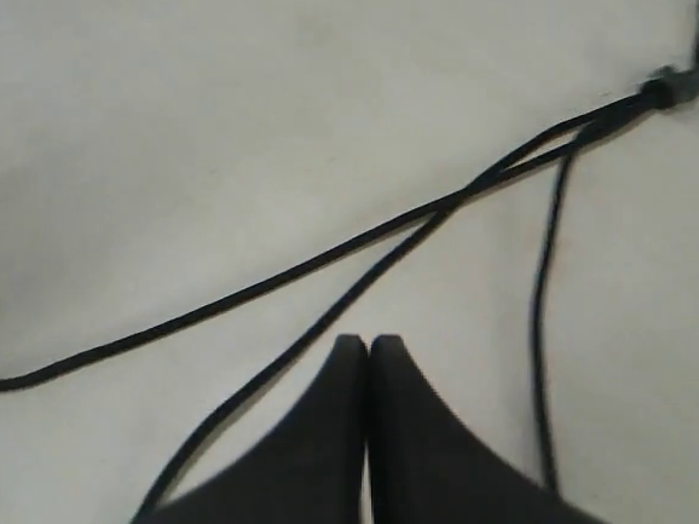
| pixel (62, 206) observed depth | 36.0 centimeters |
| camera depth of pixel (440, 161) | 39.5 centimeters |
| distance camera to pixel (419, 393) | 9.3 centimeters |
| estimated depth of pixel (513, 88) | 42.7 centimeters |
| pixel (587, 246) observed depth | 37.7 centimeters |
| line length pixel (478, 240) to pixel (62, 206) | 25.4 centimeters |
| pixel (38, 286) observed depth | 34.0 centimeters |
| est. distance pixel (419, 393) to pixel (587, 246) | 31.8 centimeters |
